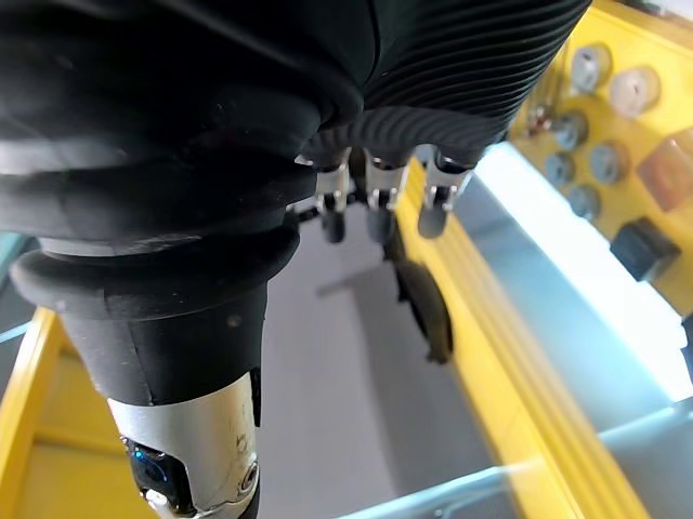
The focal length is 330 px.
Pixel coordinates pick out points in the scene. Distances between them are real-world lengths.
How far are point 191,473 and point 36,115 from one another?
86 mm

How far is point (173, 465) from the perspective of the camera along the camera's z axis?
0.084 m

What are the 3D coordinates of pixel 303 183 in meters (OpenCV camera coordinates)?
(-0.007, -0.019, 0.068)

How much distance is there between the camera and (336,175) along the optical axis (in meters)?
0.157

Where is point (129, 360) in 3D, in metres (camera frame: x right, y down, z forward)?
(-0.042, 0.018, 0.067)

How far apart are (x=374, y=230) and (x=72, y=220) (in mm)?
167

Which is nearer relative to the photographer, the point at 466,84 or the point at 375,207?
the point at 466,84

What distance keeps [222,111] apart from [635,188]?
817 millimetres

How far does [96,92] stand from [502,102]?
0.094 m

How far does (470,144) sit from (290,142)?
0.072 metres

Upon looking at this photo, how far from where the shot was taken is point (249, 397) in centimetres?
8.8

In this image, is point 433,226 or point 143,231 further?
point 433,226

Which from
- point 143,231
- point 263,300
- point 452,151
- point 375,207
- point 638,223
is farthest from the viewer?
point 638,223

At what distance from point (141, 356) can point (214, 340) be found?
1.4 cm

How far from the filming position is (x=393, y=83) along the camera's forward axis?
0.083 meters

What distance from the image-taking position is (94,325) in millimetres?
61

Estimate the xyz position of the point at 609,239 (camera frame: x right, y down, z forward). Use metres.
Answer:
(0.599, -0.075, 0.723)

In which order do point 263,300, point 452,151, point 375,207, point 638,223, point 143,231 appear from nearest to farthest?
point 143,231 < point 263,300 < point 452,151 < point 375,207 < point 638,223

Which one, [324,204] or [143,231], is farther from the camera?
[324,204]

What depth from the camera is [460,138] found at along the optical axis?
0.105 m

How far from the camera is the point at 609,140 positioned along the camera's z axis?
2.062 feet

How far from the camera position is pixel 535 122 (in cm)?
80.6

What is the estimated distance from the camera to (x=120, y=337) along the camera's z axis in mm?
63
